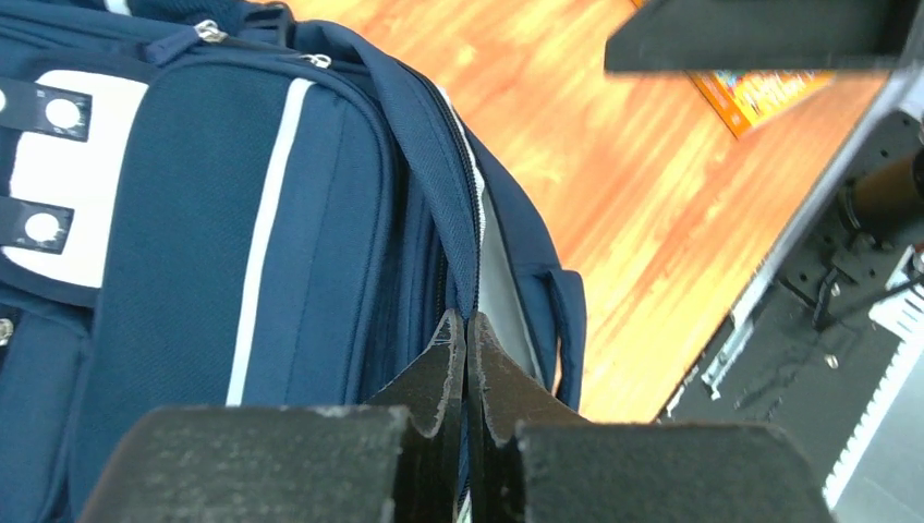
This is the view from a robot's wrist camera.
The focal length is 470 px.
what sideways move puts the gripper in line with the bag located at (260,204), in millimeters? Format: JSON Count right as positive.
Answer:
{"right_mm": -83}
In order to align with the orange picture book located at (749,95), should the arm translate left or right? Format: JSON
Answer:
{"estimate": "right"}
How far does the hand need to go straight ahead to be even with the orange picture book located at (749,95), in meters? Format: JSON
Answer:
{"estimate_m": 0.27}
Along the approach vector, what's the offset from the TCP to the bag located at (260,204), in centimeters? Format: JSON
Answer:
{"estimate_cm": 6}
